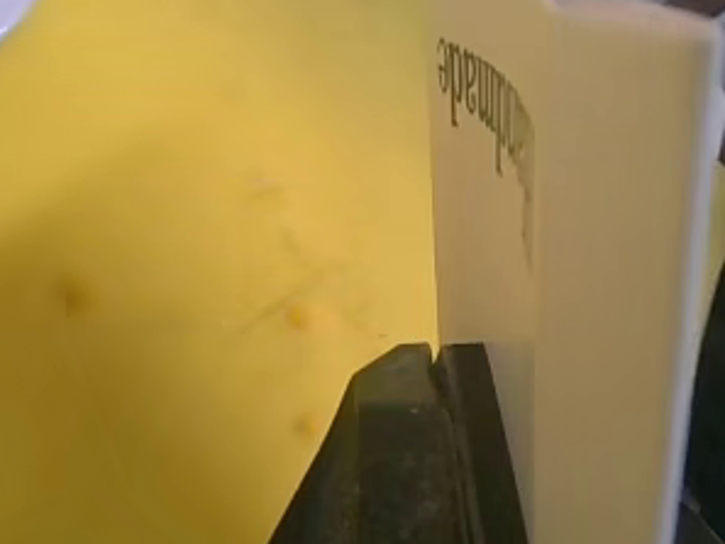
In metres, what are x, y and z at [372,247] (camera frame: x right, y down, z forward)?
(0.002, -0.005, 0.192)

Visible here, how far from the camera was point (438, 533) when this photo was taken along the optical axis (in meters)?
0.06

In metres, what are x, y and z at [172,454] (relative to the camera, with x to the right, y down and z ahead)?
(-0.026, 0.025, 0.131)

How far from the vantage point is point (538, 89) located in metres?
0.06

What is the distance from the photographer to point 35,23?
0.16 meters

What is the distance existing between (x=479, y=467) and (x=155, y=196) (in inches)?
3.95

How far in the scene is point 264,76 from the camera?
7.72 inches

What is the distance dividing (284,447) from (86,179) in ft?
0.17

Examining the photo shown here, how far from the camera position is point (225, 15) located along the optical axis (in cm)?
19.7

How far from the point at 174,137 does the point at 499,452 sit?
11.2cm

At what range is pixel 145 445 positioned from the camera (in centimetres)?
12.8

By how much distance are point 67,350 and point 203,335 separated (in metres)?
0.02

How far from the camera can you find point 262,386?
0.492 feet

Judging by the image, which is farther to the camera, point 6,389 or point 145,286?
point 145,286

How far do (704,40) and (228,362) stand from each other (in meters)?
0.11

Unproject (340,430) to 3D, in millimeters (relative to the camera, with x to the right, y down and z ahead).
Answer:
(-2, 12, 75)

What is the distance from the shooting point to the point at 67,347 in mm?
127

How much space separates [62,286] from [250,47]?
0.272 feet

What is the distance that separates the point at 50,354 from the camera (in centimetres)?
12.5
